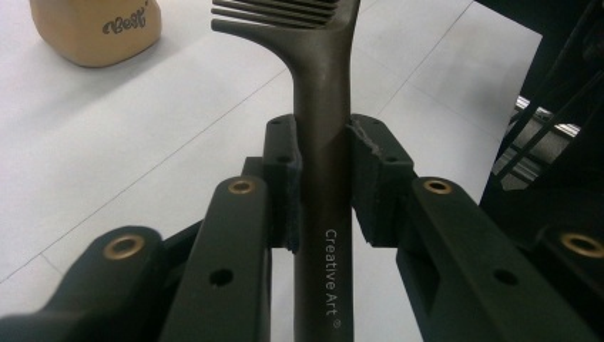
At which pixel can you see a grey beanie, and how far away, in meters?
I'd need a view that shows the grey beanie, and this one doesn't.
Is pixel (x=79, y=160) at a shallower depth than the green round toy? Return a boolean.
I can't answer that: there isn't a green round toy in the photo.
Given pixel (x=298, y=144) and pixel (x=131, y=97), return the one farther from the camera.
Pixel (x=131, y=97) is the farther one.
